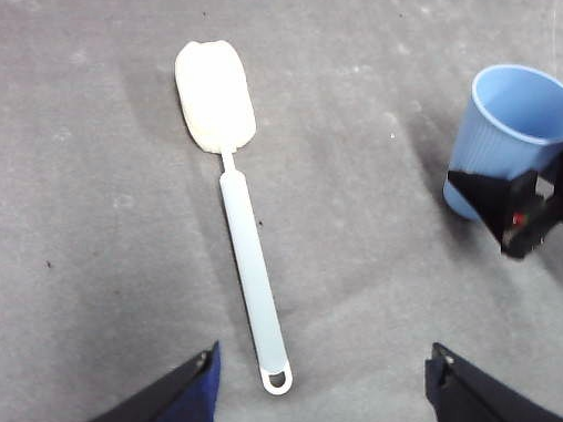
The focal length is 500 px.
Prompt: Which side of the cup, right or left as the camera sees it, would you poke so that it slides closer to the handle?
Response: right

Prompt: Which side of the handle, right or left in the camera view, faces away from the cup?
Response: left

